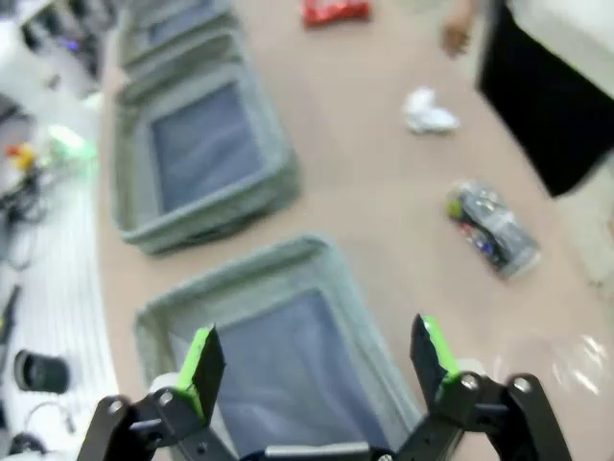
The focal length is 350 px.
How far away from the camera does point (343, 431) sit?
31.7 centimetres

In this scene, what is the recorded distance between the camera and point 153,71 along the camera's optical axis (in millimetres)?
470

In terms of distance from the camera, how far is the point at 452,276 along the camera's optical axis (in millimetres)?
362

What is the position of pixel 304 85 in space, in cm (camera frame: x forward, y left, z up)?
(49.5, 0.1, 22.8)

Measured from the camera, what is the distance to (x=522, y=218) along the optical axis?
36.7cm

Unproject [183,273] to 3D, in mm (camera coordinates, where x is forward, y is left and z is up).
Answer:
(419, 152, -44)

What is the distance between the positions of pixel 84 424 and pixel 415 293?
62.7 centimetres

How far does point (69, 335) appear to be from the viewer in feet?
1.884

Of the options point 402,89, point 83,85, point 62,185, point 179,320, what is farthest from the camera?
point 83,85

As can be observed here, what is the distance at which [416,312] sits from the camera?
1.167 ft

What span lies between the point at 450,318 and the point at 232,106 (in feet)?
1.366

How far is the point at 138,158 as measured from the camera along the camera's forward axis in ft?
1.614

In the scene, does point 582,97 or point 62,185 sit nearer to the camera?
point 582,97

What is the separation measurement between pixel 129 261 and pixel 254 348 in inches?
8.68

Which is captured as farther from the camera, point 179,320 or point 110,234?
point 110,234

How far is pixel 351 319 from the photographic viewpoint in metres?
0.326

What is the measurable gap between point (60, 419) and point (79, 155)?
619 millimetres

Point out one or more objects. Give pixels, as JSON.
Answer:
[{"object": "clear bottle", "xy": [565, 355]}]
